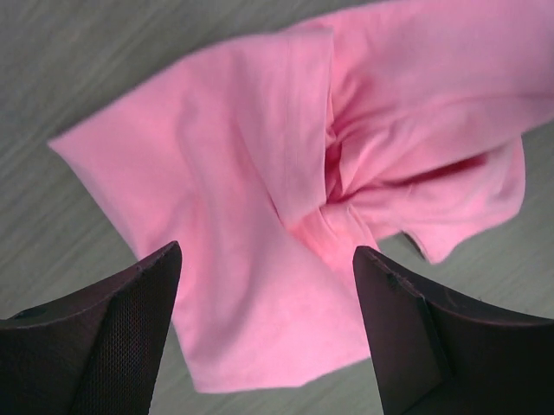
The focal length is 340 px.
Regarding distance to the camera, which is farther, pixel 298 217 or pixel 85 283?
pixel 85 283

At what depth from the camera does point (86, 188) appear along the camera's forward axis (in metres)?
0.225

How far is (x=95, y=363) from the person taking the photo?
7.5cm

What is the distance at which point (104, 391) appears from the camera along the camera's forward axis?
79 millimetres

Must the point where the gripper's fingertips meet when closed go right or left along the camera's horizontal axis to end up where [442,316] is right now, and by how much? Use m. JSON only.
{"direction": "right", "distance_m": 0.040}

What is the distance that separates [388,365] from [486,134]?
0.596ft

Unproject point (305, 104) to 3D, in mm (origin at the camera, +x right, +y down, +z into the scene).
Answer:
(17, -63, 204)

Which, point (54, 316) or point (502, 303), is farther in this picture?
point (502, 303)

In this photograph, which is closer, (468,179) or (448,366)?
(448,366)

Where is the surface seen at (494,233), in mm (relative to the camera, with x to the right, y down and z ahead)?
(189, 21, 293)

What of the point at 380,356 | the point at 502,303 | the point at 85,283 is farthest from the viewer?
the point at 502,303

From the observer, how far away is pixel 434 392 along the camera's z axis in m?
0.078

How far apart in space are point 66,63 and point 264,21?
5.07 inches

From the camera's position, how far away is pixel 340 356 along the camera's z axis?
23.9cm

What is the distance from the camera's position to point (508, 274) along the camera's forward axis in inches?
12.21

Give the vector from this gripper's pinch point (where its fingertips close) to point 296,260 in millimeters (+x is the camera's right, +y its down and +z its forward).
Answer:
(16, 16, 76)

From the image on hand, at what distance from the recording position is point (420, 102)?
21.1 centimetres

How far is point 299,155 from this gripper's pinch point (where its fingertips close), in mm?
80

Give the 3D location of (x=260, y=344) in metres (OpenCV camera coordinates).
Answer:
(-0.012, 0.092, 0.231)

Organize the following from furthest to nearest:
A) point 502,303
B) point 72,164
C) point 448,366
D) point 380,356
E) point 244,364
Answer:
1. point 502,303
2. point 244,364
3. point 72,164
4. point 380,356
5. point 448,366

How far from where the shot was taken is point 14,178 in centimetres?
23.0

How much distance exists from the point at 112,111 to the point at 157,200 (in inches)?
2.46

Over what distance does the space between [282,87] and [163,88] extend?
7.4 cm

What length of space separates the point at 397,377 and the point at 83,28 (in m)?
0.249

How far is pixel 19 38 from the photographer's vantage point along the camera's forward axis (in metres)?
0.205

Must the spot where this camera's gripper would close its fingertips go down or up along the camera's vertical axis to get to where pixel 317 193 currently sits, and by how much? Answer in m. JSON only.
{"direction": "up", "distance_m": 0.028}

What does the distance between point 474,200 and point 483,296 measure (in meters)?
0.119
